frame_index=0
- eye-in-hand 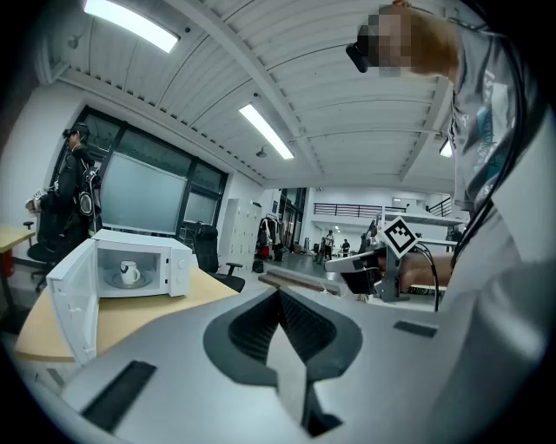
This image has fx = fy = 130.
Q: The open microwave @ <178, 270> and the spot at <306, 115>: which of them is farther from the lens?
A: the spot at <306, 115>
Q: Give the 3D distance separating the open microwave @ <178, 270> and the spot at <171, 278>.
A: 0.06 m
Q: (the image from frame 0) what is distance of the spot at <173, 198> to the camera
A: 2.34 m
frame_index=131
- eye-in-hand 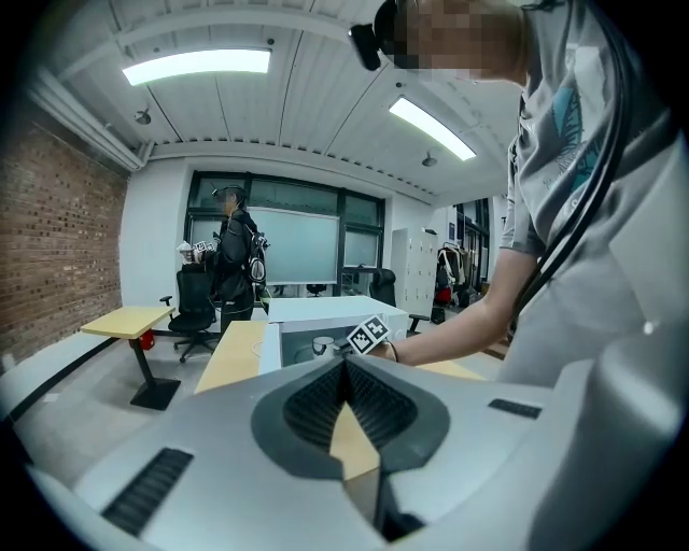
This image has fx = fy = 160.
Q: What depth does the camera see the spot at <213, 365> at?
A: 0.56 m
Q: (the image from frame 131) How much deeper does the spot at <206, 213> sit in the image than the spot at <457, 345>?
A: 1.72 m
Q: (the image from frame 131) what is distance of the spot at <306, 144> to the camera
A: 1.87 m
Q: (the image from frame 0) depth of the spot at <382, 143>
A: 1.73 m
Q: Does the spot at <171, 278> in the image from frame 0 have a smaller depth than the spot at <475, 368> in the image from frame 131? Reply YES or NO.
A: YES
